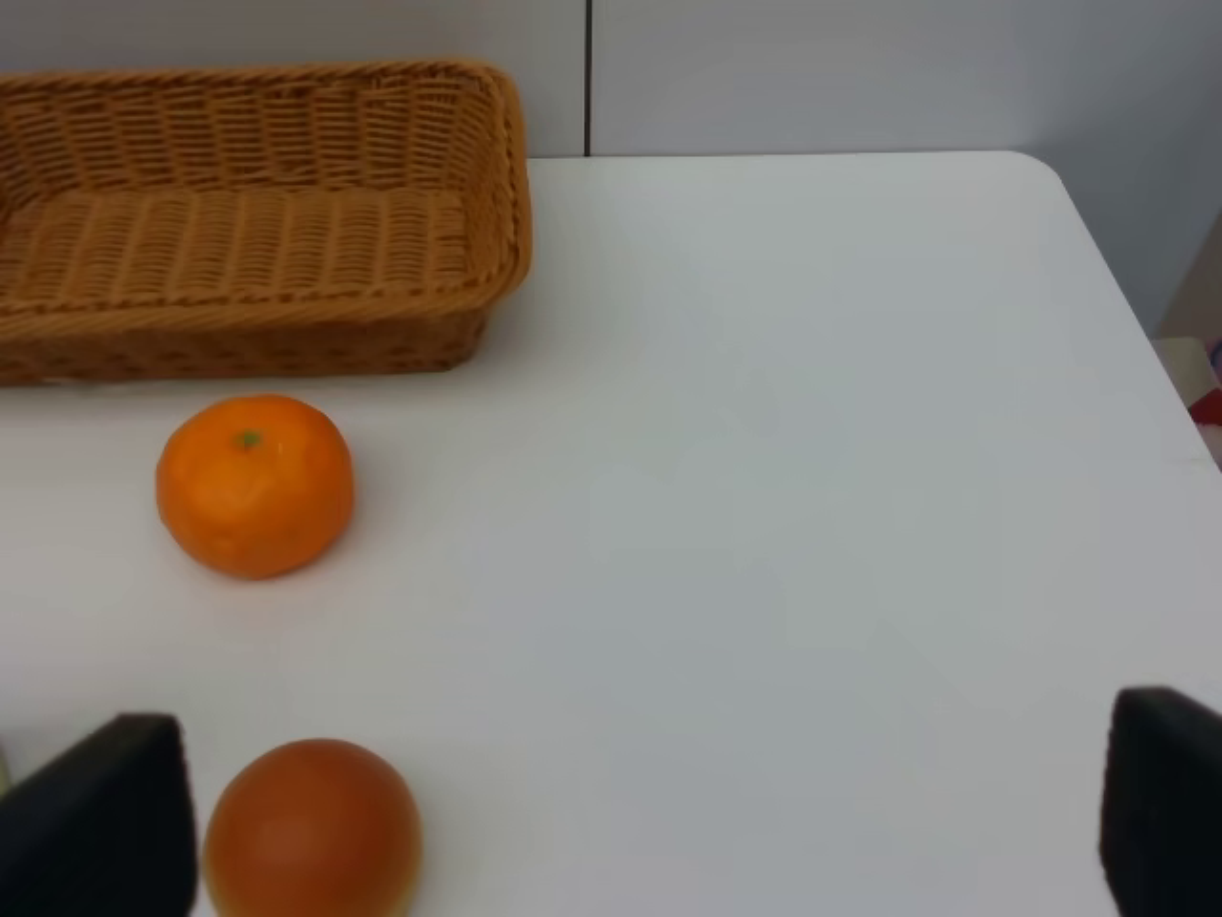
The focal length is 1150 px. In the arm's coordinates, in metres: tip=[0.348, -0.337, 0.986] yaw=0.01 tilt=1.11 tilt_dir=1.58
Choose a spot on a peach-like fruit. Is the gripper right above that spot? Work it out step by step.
Peach-like fruit: pixel (310, 831)
Where the gripper would land: below the picture
Gap right in the picture ≈ -0.089 m
Gap up in the picture ≈ 0.082 m
Picture right, in the arm's axes = (cos(yaw), sin(yaw)) = (cos(0.01), sin(0.01)) = (1.000, 0.010)
Picture up, in the arm's axes = (-sin(yaw), cos(yaw)) = (-0.010, 1.000)
Move = gap right × picture right + gap up × picture up = -0.089 × (1.000, 0.010) + 0.082 × (-0.010, 1.000) = (-0.090, 0.081) m
Goal = tip + move = (0.348, -0.337) + (-0.090, 0.081) = (0.258, -0.256) m
Length of the move = √((-0.090)² + 0.081²) = 0.121 m
Lined up (within 0.02 m)? 0.121 ≥ 0.02, so no
